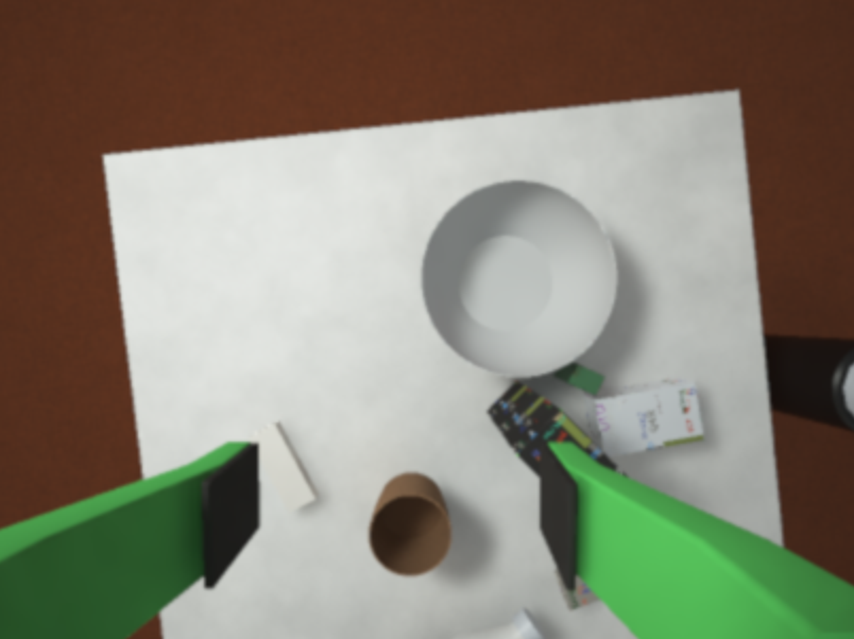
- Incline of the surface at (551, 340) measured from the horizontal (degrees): 57
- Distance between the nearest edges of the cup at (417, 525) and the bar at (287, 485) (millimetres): 55
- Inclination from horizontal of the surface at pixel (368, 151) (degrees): 0
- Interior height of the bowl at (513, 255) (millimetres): 66
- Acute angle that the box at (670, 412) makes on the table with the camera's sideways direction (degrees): 10
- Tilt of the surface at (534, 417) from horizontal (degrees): 90
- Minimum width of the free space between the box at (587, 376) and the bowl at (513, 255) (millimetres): 11
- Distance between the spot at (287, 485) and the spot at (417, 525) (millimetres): 125
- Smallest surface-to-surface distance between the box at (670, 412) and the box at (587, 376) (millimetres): 7
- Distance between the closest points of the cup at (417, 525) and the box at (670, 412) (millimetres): 145
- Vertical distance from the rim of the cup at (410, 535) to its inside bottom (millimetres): 65
